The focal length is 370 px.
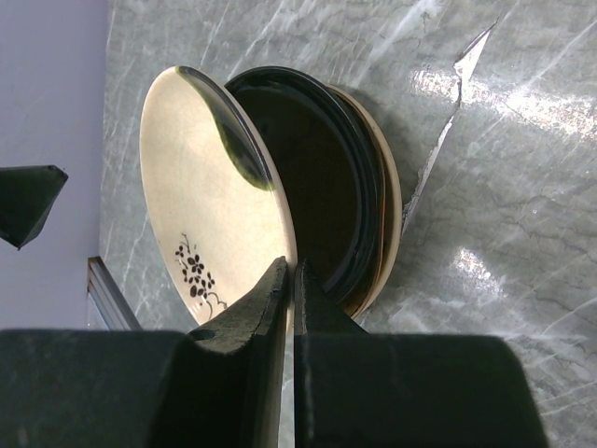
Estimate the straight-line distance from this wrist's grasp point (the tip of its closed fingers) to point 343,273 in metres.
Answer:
0.036

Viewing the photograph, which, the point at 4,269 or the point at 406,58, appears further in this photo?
the point at 4,269

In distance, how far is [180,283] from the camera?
0.241 metres

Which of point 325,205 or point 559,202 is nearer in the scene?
point 559,202

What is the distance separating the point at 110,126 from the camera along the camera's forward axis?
0.518 m

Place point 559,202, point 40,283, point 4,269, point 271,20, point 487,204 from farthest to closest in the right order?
point 40,283 → point 4,269 → point 271,20 → point 487,204 → point 559,202

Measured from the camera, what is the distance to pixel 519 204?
156 millimetres

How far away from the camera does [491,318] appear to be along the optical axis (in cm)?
16.9

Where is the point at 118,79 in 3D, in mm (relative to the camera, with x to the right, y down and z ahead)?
(-243, -185, 473)

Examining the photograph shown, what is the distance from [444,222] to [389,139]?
0.053 meters

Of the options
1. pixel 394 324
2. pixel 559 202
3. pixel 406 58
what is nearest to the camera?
pixel 559 202

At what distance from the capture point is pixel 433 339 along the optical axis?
0.110ft

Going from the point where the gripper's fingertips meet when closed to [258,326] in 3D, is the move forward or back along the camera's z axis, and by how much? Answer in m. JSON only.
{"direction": "back", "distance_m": 0.069}

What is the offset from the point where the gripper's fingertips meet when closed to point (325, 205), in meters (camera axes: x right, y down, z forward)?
(0.015, -0.027, 0.034)

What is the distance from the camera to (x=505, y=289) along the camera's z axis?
163 millimetres

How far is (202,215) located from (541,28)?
18.8 cm

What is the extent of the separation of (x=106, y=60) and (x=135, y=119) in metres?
0.128

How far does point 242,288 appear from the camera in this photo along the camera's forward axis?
0.206 meters

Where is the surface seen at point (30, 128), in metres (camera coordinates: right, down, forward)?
(-0.390, -0.132, 0.512)

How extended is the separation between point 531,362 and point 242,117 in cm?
16.1

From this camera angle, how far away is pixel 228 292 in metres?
0.220

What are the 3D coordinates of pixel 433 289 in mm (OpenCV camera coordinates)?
(66, 35, 188)

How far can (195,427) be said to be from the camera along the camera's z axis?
0.041 m

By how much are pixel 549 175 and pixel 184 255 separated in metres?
0.207

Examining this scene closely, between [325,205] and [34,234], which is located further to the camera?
[34,234]

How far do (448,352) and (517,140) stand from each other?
15.1 centimetres

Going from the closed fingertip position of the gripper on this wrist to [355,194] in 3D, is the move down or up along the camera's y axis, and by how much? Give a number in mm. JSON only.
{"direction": "up", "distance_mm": 31}
